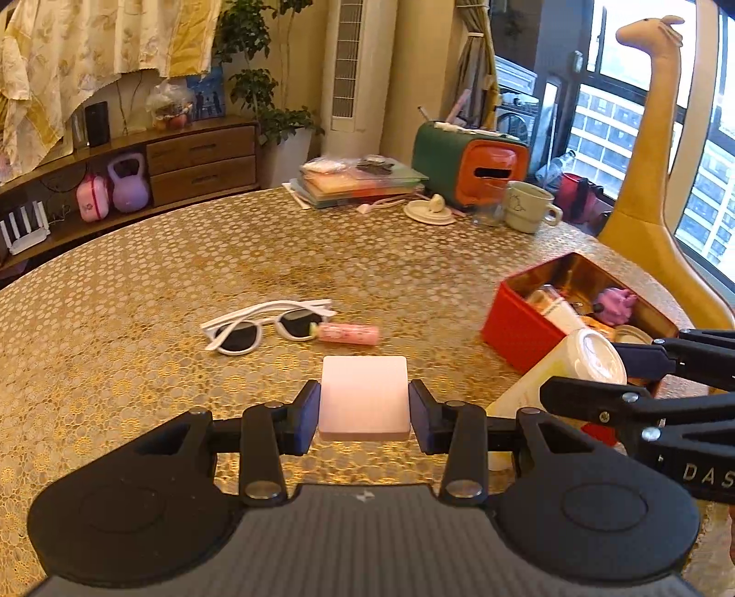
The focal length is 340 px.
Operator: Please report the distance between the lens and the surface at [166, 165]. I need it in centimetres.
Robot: Maybe 120.9 cm.
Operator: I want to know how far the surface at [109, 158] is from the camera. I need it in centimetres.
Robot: Estimated at 110.4 cm.
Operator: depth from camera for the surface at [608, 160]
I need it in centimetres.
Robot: 213.6 cm from the camera.
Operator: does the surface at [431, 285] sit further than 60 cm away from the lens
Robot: No.
